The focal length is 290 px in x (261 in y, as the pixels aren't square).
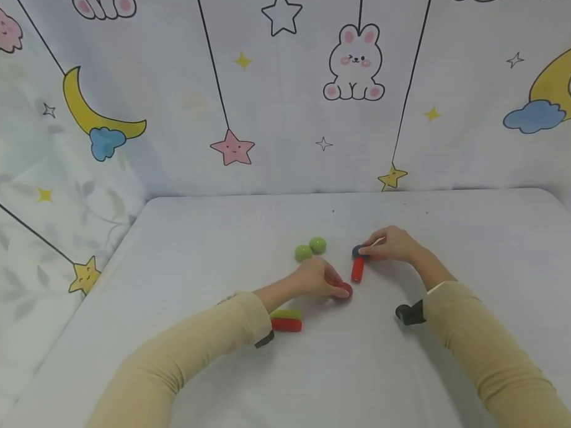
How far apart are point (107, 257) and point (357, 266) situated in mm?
519

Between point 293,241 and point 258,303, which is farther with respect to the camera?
point 293,241

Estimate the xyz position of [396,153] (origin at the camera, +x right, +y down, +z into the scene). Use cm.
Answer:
(25.8, -15.5, 67.1)

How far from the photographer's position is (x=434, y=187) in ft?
2.419

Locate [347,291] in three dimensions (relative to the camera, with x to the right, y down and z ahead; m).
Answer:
(0.103, 0.143, 0.479)

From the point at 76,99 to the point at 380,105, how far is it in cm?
59.7

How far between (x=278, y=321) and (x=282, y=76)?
0.491 meters

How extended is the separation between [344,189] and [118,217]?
548mm

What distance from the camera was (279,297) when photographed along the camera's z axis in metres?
0.397

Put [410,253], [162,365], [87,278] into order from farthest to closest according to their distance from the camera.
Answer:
[87,278]
[410,253]
[162,365]

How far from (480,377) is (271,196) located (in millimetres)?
583

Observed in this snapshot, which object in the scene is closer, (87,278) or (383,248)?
(383,248)

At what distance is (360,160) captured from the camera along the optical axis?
0.685 meters

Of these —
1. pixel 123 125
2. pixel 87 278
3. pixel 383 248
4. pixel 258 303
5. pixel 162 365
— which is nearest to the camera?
pixel 162 365

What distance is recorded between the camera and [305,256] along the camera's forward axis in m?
0.572

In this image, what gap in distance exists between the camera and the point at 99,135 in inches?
24.65

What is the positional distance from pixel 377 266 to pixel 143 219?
0.560 m

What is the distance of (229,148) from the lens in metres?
0.677

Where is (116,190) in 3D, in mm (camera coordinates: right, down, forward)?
(-383, -59, 666)

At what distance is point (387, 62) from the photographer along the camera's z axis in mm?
523

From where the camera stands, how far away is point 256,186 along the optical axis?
754 millimetres

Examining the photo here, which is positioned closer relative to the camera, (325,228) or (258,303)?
(258,303)

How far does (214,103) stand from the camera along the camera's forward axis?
60.1 cm
